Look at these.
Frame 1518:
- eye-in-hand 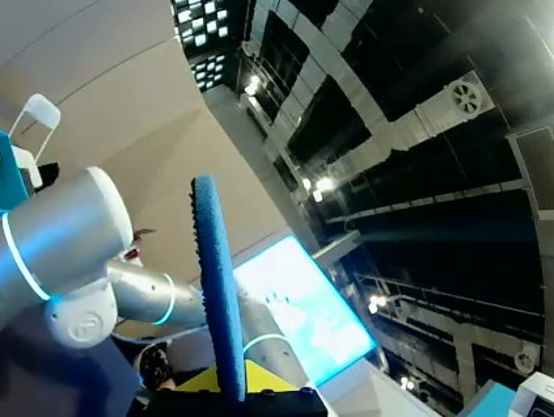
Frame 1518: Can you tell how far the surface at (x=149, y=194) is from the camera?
about 2.29 meters
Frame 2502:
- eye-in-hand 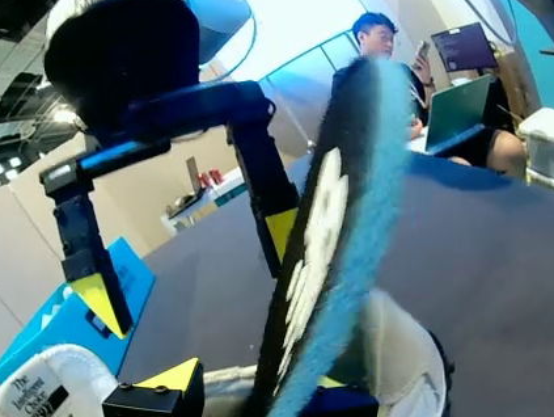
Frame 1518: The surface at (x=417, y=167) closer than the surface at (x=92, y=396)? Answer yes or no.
no
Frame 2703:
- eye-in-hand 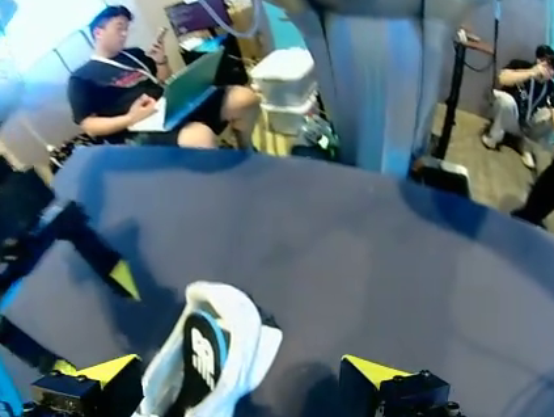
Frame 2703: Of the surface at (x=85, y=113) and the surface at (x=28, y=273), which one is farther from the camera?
the surface at (x=85, y=113)
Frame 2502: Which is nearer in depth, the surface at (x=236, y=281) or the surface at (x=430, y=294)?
the surface at (x=430, y=294)
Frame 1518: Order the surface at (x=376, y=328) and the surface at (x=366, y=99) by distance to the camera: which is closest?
the surface at (x=366, y=99)
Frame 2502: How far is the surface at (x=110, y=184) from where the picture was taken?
about 2.27 meters
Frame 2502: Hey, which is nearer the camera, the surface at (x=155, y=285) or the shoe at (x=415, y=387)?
the shoe at (x=415, y=387)
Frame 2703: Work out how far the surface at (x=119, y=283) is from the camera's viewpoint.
about 0.22 meters
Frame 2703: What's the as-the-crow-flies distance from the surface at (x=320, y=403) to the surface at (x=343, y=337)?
about 0.08 meters
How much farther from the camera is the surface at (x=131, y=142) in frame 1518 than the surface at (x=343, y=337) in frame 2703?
2.08 meters
